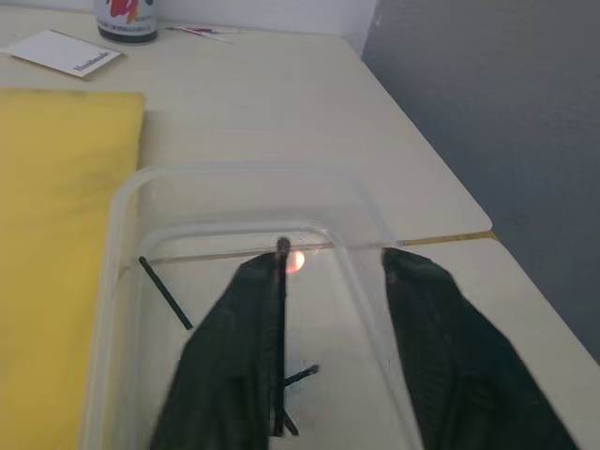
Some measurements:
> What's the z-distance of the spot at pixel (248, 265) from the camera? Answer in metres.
0.09
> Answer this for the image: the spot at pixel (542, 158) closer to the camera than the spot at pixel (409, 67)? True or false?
True
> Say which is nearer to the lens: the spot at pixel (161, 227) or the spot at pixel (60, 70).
spot at pixel (161, 227)
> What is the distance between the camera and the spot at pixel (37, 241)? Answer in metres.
0.20
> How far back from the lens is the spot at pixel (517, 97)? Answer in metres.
0.33
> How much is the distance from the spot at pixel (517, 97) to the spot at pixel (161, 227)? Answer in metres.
0.32
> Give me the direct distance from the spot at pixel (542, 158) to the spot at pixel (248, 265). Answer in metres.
0.32
